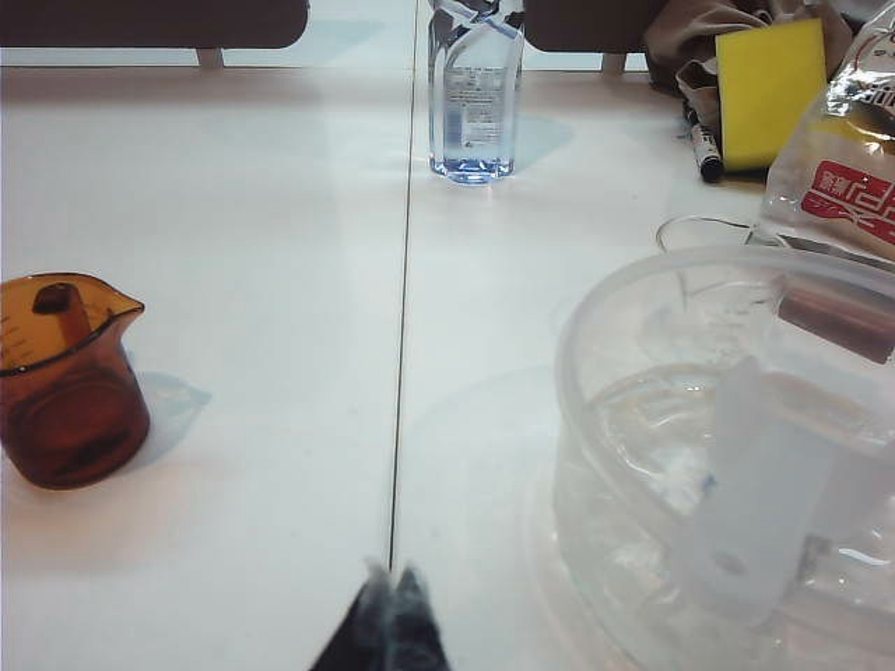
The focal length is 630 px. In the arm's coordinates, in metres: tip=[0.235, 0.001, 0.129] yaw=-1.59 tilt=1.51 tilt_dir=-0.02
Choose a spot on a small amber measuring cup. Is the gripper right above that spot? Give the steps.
Small amber measuring cup: at (73, 406)
Spot straight below the gripper: below the picture
Gap right in the picture ≈ -0.126 m
Gap up in the picture ≈ 0.108 m
Picture right, in the arm's axes = (cos(yaw), sin(yaw)) = (cos(-1.59), sin(-1.59)) = (-0.019, -1.000)
Picture up, in the arm's axes = (-sin(yaw), cos(yaw)) = (1.000, -0.019)
Move = gap right * picture right + gap up * picture up = -0.126 * (-0.019, -1.000) + 0.108 * (1.000, -0.019) = (0.110, 0.124) m
Target = tip + move = (0.235, 0.001) + (0.110, 0.124) = (0.345, 0.125) m
Distance to move = sqrt(0.110^2 + 0.124^2) = 0.166 m
Lined up (within 0.02 m)? 0.166 >= 0.02, so no
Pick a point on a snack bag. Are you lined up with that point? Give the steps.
Snack bag: at (831, 178)
Spot straight below the gripper: below the picture
Gap right in the picture ≈ 0.205 m
Gap up in the picture ≈ 0.274 m
Picture right, in the arm's axes = (cos(yaw), sin(yaw)) = (cos(-1.59), sin(-1.59)) = (-0.019, -1.000)
Picture up, in the arm's axes = (-sin(yaw), cos(yaw)) = (1.000, -0.019)
Move = gap right * picture right + gap up * picture up = 0.205 * (-0.019, -1.000) + 0.274 * (1.000, -0.019) = (0.270, -0.210) m
Target = tip + move = (0.235, 0.001) + (0.270, -0.210) = (0.505, -0.209) m
Distance to move = sqrt(0.270^2 + (-0.210)^2) = 0.342 m
Lined up (within 0.02 m)? 0.342 >= 0.02, so no
